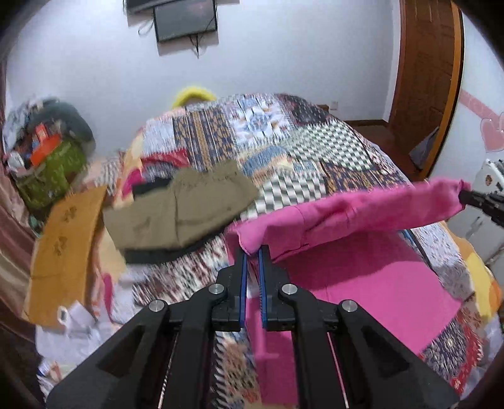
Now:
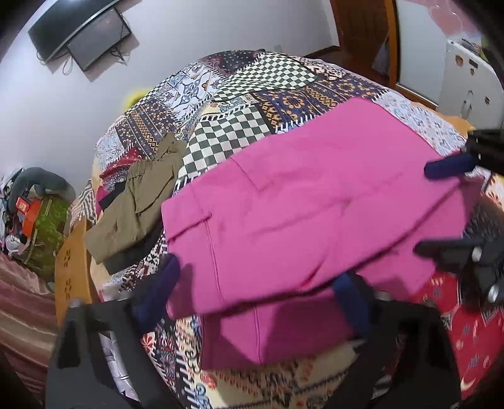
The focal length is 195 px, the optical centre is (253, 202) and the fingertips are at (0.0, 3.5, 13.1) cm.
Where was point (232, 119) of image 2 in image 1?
[303, 184]
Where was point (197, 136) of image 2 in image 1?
[273, 188]
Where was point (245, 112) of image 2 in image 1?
[315, 182]
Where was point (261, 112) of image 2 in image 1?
[326, 188]
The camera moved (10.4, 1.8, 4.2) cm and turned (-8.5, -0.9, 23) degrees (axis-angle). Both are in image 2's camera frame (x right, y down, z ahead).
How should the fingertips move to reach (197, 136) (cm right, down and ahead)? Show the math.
Same point in image 1: (273, 188)
Lens distortion: too large to triangulate
Estimated depth ≈ 27.9 cm
Right of the camera ≈ -8.6 cm
Down from the camera ≈ -10.2 cm
From the fingertips = (right, down, depth) - fingertips = (-8.6, -10.2, 27.9) - (0.0, 3.5, 13.1) = (-8.6, -13.7, 14.8) cm
If I closed now, would that point be between the fingertips? no
